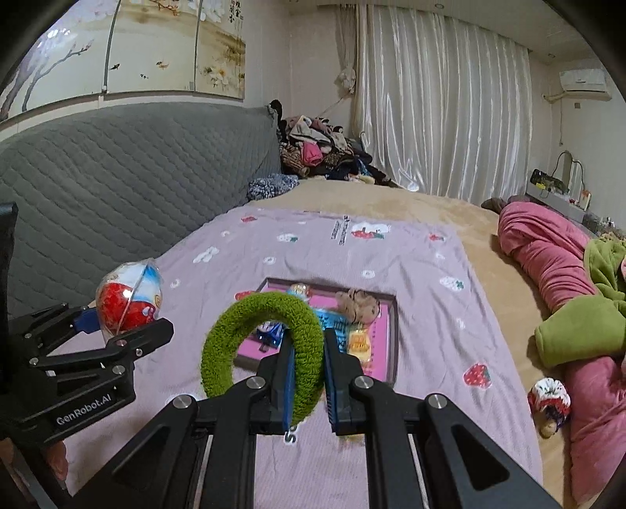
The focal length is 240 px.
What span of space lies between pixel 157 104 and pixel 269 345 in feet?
3.516

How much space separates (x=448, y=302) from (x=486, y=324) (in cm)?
11.3

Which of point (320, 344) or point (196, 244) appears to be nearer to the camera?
point (320, 344)

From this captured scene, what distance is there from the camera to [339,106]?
217.5cm

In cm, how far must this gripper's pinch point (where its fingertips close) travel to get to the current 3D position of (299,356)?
3.4

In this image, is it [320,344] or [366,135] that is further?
[366,135]

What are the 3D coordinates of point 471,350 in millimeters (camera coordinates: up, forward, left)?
(-154, 386, -322)

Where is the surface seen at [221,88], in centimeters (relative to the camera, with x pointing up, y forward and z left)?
(123.5, 116.7, 59.5)

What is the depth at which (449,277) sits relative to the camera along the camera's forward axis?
1.953 feet

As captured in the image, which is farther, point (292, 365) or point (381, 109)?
point (381, 109)

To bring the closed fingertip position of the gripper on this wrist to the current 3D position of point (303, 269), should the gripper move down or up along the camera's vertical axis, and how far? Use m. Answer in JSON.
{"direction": "up", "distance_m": 0.047}

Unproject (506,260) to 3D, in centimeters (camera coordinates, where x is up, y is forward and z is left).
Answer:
(4.9, 69.4, -74.7)

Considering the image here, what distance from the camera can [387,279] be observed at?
59.0 centimetres

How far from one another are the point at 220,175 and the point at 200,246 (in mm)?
531

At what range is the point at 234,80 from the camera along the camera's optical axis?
1.252 metres

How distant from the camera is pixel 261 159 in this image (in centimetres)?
140.3

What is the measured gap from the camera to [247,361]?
386mm

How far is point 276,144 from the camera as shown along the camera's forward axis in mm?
1616

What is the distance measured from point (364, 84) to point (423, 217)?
1.911m

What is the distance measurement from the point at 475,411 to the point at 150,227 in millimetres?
1030

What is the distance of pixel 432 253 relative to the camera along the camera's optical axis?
70.5 cm

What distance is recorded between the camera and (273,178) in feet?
4.786

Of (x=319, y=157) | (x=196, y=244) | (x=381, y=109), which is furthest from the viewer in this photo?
(x=381, y=109)

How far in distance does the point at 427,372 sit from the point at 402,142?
241.7 centimetres

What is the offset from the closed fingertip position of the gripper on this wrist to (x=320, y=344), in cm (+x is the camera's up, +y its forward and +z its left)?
(0.6, -3.0, -0.3)

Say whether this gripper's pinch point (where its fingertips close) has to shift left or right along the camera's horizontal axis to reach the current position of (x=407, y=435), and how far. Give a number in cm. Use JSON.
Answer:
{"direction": "right", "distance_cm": 2.4}

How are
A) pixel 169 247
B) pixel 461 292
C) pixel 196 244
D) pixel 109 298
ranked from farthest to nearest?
pixel 169 247, pixel 196 244, pixel 461 292, pixel 109 298
